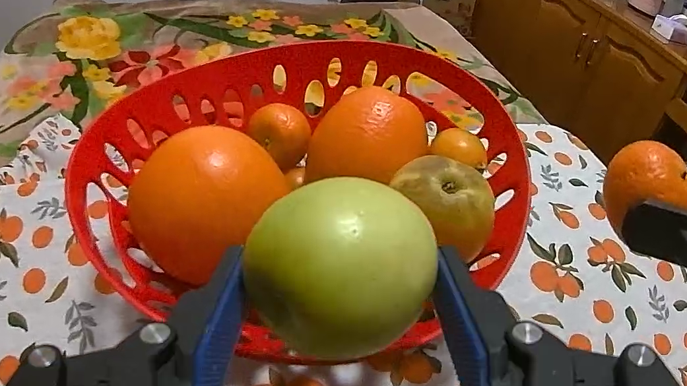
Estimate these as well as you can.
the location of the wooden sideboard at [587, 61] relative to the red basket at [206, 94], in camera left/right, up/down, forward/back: 38.9 inches right, 11.2 inches up and 39.0 inches forward
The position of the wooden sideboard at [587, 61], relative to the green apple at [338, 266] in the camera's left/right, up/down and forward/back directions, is 35.2 inches right, 13.7 inches up and 46.3 inches forward.
